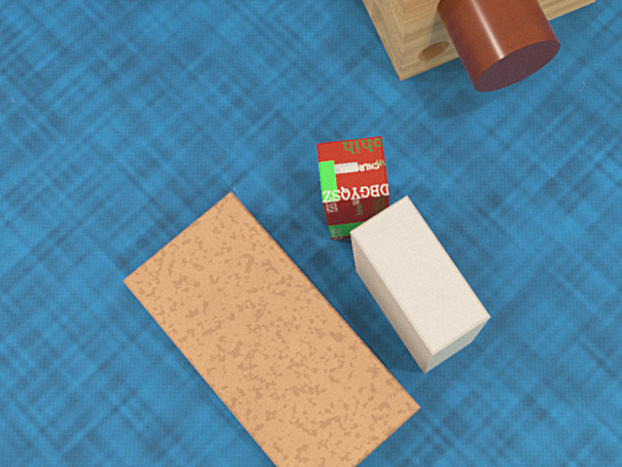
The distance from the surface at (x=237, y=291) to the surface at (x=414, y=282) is 7cm.
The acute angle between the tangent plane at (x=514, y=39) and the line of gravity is 84°.
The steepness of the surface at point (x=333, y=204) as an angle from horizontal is 89°.
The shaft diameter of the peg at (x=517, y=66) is 3cm.
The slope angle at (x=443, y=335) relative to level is 0°.
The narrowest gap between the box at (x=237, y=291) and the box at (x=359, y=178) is 2cm.
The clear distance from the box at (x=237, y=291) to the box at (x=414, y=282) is 1cm.
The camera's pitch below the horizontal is 76°.
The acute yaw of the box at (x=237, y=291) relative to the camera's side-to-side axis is 50°.
